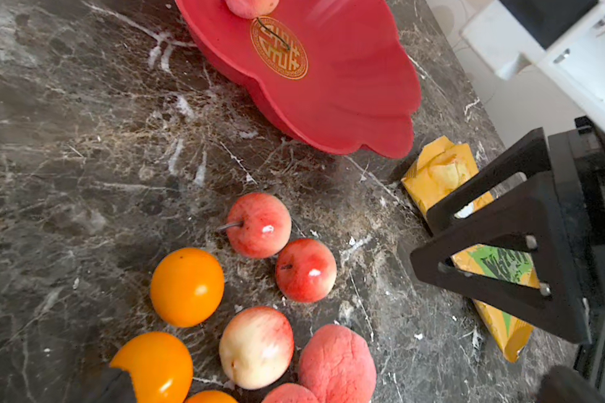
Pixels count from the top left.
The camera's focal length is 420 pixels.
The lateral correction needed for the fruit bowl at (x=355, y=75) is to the right.
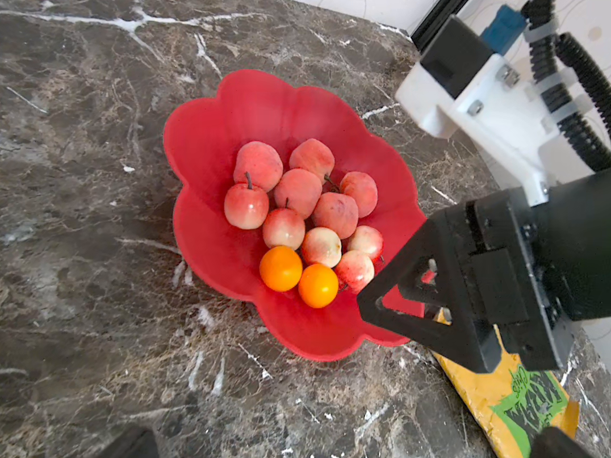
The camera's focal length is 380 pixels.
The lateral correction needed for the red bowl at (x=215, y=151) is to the left.
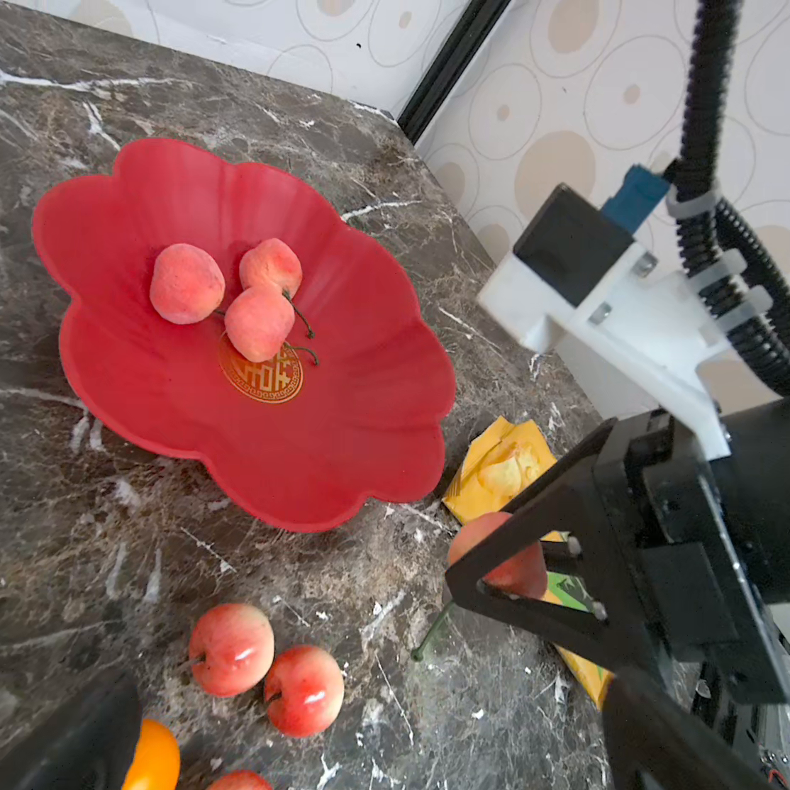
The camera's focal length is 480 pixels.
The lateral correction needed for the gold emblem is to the left.
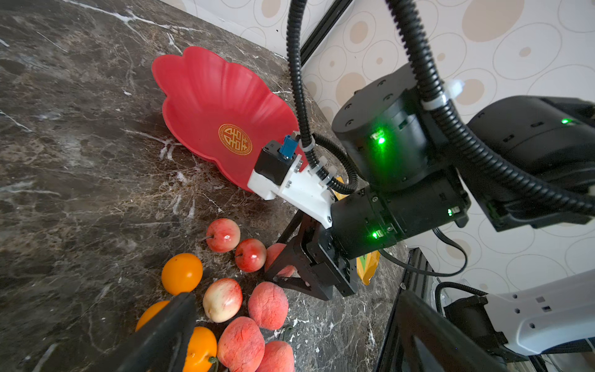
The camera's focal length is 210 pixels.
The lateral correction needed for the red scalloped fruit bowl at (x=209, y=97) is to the left.
